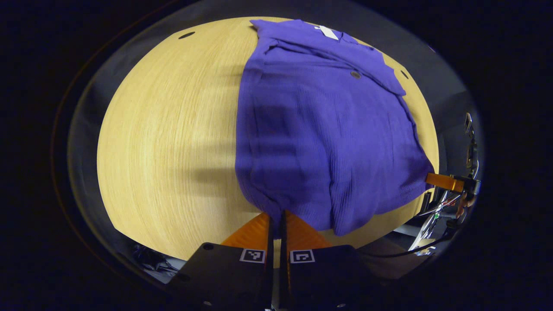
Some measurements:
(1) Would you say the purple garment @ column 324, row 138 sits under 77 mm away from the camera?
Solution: No
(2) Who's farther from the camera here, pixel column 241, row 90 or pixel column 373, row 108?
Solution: Pixel column 373, row 108 is further.
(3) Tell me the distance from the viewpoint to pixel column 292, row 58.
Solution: Around 166 mm.
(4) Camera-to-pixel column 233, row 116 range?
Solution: Pixel column 233, row 116 sits about 155 mm away.
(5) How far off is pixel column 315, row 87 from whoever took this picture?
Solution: Estimated at 163 mm.
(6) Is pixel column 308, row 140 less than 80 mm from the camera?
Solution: No
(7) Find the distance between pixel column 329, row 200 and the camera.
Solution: It's 155 mm away.
